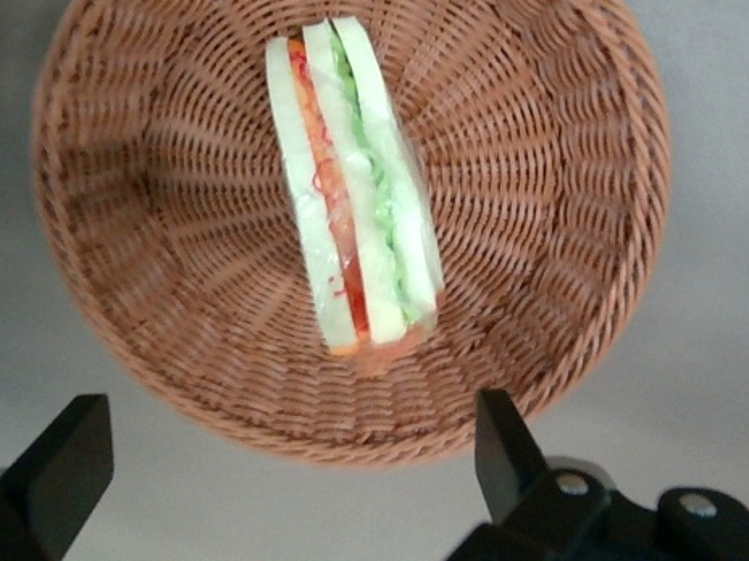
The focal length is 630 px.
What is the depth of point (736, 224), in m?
0.34
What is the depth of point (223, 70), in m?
0.31
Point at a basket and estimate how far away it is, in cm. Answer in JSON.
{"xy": [131, 87], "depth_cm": 30.8}
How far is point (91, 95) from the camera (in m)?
0.29
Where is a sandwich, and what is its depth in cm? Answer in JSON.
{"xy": [346, 203], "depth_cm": 23.6}
